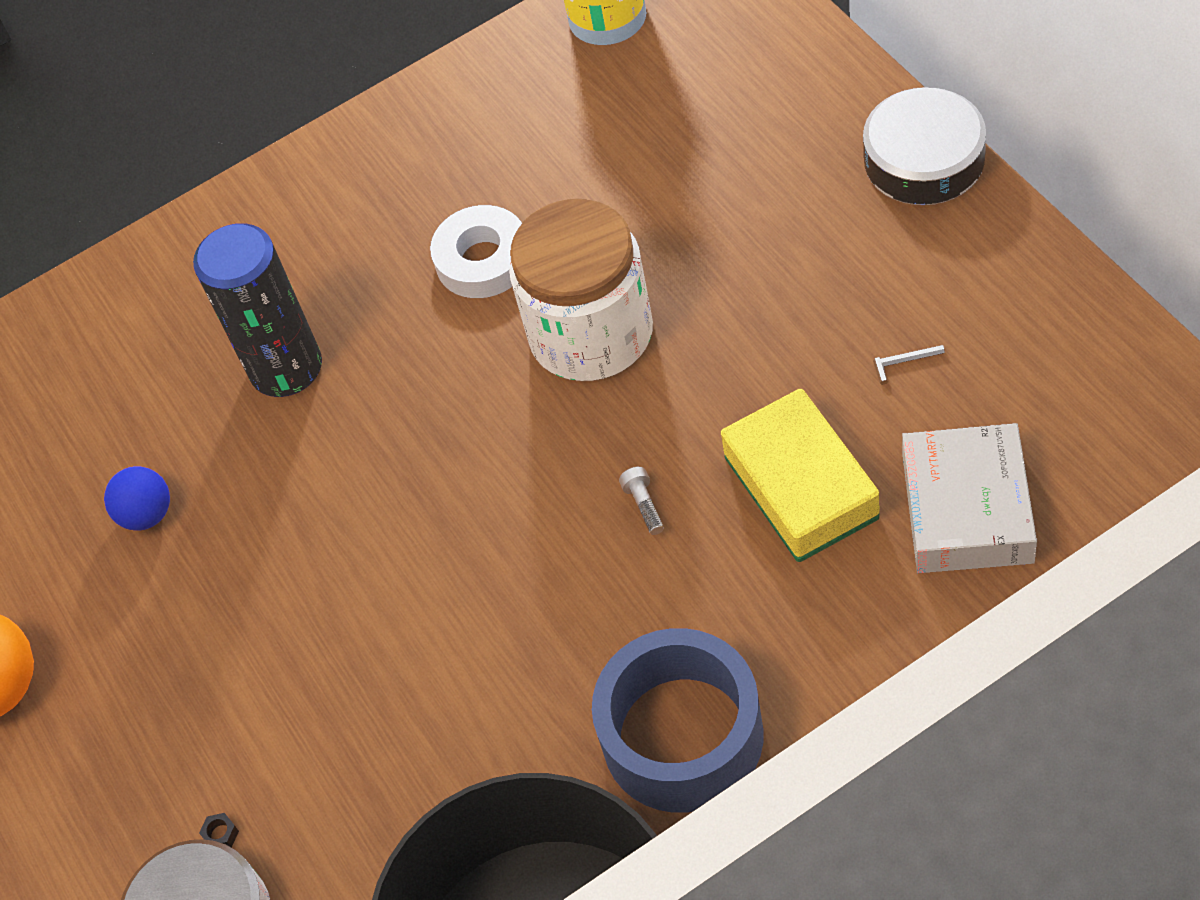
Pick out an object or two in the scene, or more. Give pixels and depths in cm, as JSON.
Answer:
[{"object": "jar", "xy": [580, 289], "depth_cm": 126.5}]

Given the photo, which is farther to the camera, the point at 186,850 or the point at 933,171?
the point at 933,171

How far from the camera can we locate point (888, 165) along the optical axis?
1.369 m

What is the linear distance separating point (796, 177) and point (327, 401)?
37.1 cm

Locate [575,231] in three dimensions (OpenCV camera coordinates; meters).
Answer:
(-0.016, -0.143, 1.291)

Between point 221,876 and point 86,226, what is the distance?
1.676m

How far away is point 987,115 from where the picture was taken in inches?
66.53

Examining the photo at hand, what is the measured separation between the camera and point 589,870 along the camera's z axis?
1.157 m

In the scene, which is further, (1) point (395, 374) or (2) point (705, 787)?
(1) point (395, 374)

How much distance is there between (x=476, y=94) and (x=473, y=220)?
5.50 inches

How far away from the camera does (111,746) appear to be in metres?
1.248

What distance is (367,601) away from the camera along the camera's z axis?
1.279 metres

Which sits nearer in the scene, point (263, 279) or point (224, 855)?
point (224, 855)

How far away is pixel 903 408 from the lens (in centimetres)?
130.2

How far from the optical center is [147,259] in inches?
57.46

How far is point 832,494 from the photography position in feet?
4.054

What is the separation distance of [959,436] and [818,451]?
89mm

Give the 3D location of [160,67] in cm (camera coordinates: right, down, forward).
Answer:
(-62.4, -54.3, 280.6)
